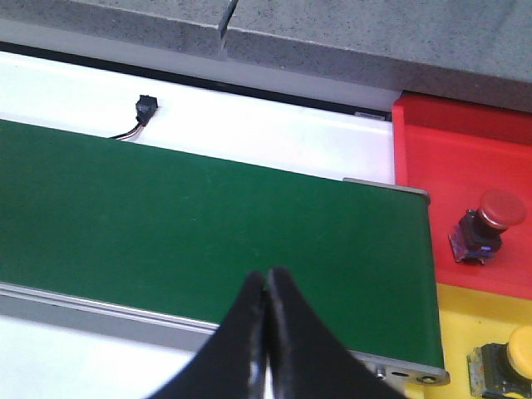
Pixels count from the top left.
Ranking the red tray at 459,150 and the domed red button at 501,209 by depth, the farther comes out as the red tray.
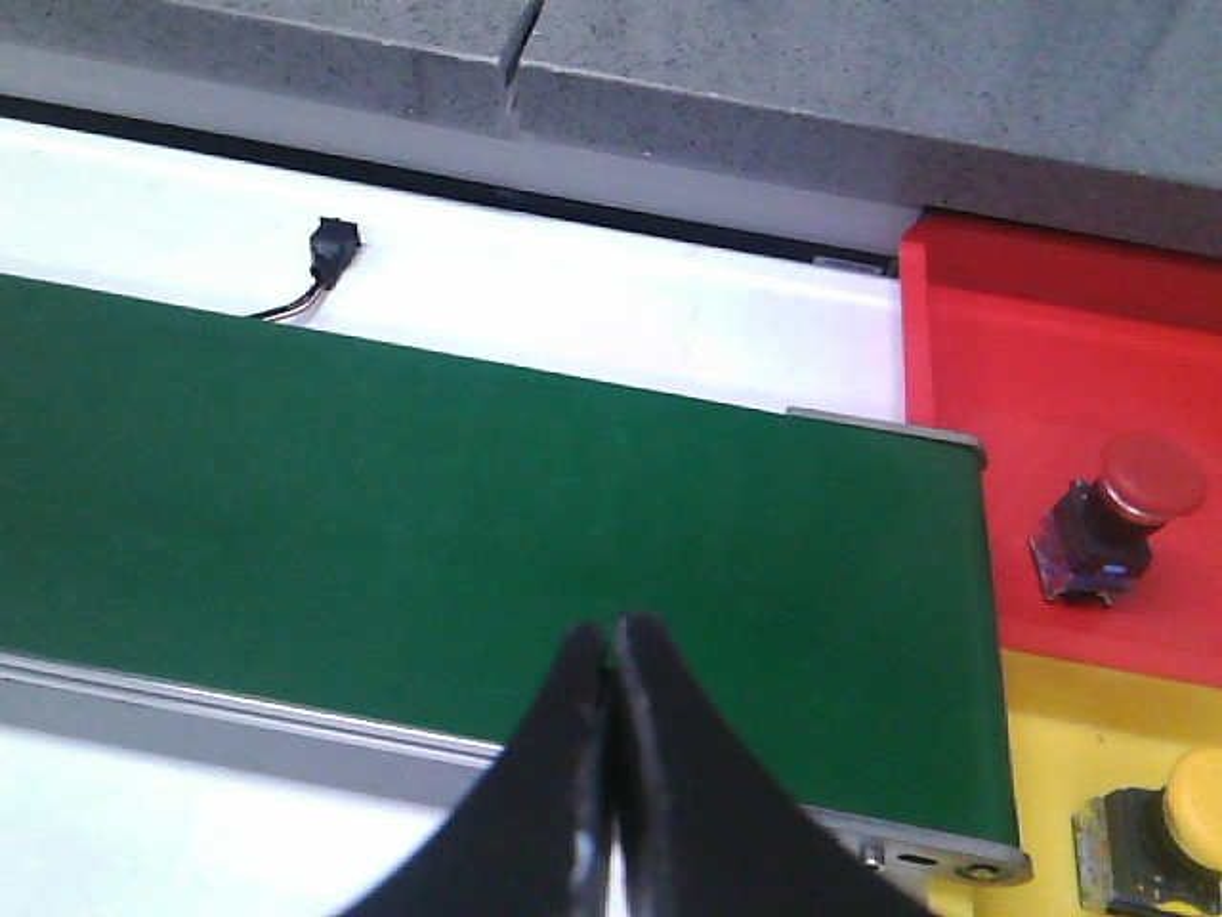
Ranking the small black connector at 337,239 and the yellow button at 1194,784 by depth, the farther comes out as the small black connector.
